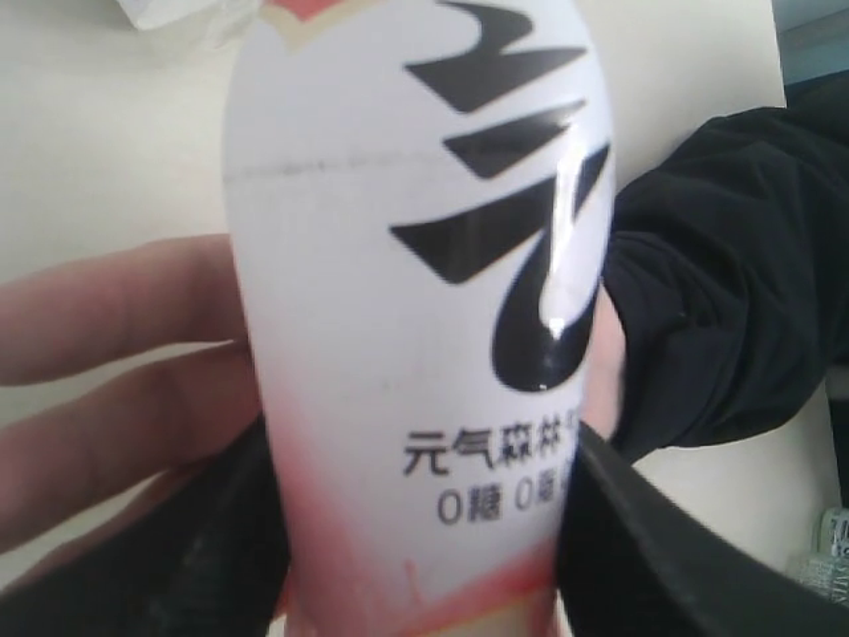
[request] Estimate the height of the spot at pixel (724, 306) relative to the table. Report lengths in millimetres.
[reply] It's 81 mm up.
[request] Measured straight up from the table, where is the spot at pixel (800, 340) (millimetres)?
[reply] Its height is 92 mm.
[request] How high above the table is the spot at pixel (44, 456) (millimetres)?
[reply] It's 78 mm up.
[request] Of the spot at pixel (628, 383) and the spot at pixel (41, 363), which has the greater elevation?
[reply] The spot at pixel (41, 363) is higher.
